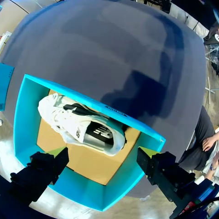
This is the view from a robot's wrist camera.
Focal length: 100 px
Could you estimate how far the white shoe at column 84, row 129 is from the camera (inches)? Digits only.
7.7
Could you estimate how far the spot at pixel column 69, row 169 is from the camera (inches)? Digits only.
12.1
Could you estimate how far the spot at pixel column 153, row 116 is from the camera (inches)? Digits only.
11.5
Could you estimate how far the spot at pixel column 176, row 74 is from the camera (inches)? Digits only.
11.0
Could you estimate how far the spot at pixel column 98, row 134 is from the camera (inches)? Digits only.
10.2
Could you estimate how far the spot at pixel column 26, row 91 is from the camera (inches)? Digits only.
7.8
